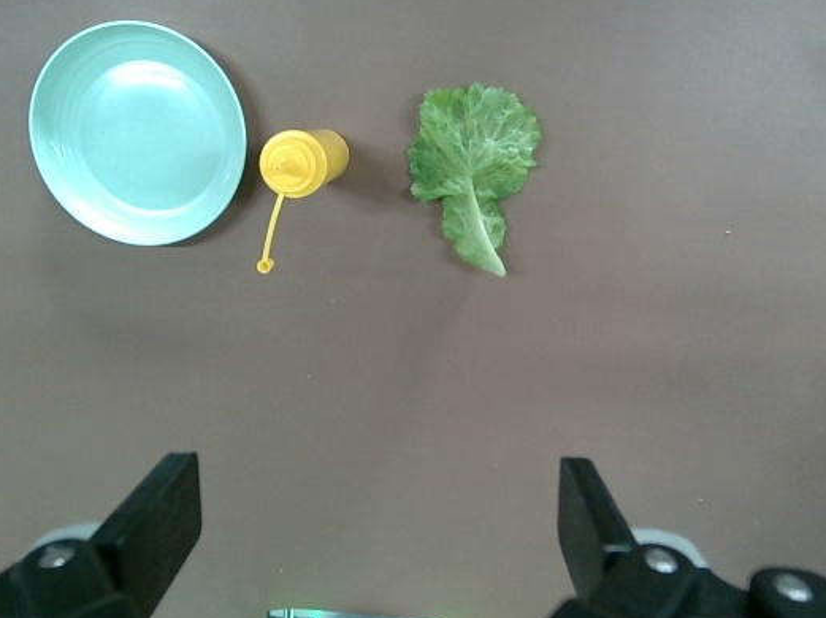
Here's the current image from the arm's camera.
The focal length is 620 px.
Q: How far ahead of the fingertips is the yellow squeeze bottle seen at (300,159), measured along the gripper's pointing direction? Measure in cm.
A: 26.9 cm
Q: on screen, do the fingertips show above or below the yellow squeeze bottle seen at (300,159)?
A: below
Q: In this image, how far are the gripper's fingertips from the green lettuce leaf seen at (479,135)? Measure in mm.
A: 421 mm
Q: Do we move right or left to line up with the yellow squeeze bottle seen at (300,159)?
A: left
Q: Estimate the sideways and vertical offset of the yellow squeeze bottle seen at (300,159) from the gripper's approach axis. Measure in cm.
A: left 7.2 cm and up 9.0 cm
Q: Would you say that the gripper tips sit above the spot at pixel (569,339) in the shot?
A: no
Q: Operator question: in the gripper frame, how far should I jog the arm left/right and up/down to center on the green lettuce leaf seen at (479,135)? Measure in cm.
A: right 6.3 cm and up 11.5 cm
